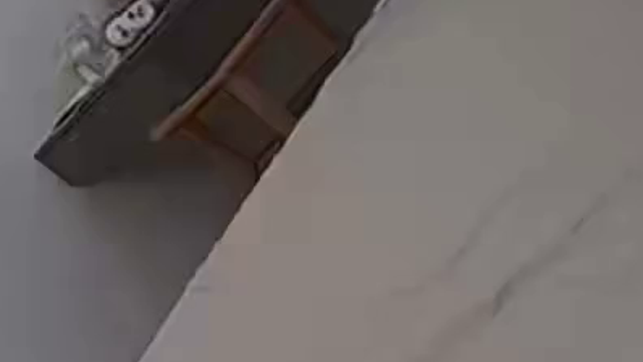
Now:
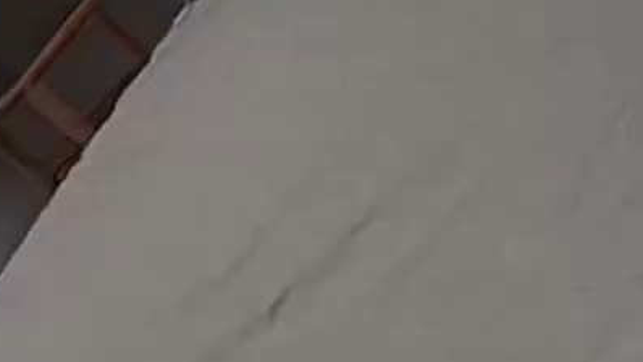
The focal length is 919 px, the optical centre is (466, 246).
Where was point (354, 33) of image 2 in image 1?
[569, 15]
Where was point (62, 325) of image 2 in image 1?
[269, 315]
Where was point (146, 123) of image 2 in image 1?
[351, 112]
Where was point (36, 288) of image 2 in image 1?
[241, 277]
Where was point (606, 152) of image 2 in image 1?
out of view
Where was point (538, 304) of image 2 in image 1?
out of view
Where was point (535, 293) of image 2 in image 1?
out of view
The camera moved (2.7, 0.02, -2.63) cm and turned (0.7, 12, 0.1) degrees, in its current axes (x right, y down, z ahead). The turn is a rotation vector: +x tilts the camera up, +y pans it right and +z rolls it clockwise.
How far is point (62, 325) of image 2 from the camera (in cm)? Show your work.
In image 1: (269, 315)
Lens distortion: too large to triangulate
Depth ≈ 87.3 cm
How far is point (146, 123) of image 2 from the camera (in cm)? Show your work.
In image 1: (351, 112)
Lens distortion: too large to triangulate
Depth ≈ 113.2 cm
